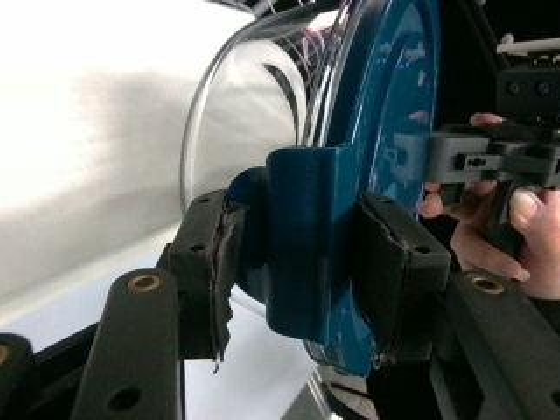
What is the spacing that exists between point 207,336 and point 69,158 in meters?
0.343

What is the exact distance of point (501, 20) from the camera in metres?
0.998

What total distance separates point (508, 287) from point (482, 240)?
0.751ft

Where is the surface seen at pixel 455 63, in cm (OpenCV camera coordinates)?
(47.8, -39.9, 106.1)

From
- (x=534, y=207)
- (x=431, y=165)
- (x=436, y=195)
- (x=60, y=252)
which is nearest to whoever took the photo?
(x=431, y=165)

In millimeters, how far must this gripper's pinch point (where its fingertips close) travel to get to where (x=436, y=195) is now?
192

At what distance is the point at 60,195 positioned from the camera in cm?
33.3

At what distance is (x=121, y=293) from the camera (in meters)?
0.064

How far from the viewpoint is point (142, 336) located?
0.177ft

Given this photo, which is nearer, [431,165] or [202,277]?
[202,277]

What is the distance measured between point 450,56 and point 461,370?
1.174m

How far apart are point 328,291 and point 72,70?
0.423 metres

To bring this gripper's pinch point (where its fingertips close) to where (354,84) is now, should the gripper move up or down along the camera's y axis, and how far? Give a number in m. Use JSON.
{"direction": "up", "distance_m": 0.041}

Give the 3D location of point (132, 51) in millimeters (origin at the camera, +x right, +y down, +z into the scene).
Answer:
(-192, -206, 481)

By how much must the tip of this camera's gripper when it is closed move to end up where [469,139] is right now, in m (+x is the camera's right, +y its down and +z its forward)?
(0.094, -0.044, 0.086)

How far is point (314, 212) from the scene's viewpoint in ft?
0.305

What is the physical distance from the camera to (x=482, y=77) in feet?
3.410

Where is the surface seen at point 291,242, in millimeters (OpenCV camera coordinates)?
(3, 8, 96)

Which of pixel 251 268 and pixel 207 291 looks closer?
pixel 207 291

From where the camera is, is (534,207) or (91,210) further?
(91,210)

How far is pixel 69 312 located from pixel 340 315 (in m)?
0.294

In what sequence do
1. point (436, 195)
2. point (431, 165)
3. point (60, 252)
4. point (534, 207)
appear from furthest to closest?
1. point (60, 252)
2. point (436, 195)
3. point (534, 207)
4. point (431, 165)

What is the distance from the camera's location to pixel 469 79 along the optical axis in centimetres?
105.5

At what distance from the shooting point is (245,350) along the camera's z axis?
0.458 meters

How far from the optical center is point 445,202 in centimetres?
27.1

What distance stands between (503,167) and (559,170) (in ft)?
0.090

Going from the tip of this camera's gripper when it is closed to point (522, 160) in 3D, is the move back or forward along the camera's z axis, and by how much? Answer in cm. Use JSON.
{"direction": "forward", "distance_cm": 9.1}
